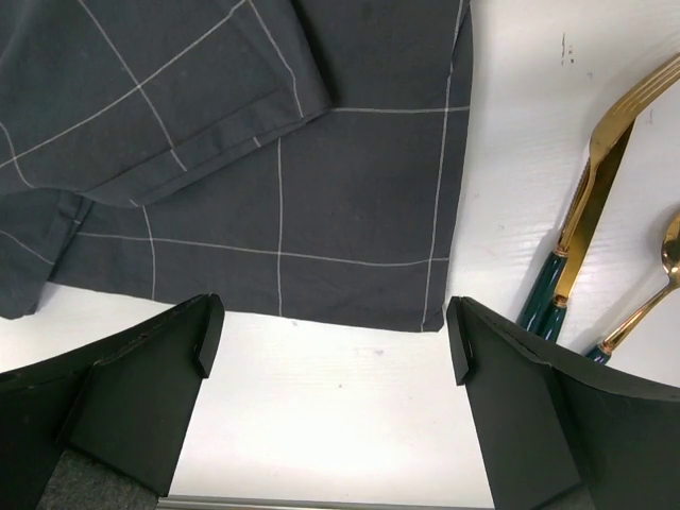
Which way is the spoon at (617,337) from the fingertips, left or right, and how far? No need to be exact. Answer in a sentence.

The sideways correction needed to align the end effector with the spoon at (617,337) is 17 cm right.

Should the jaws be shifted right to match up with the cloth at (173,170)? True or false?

false

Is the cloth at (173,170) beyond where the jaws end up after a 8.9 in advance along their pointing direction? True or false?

false

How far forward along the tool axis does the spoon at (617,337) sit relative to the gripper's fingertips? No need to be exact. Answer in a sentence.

To be level with the spoon at (617,337), the gripper must still advance 4 cm.

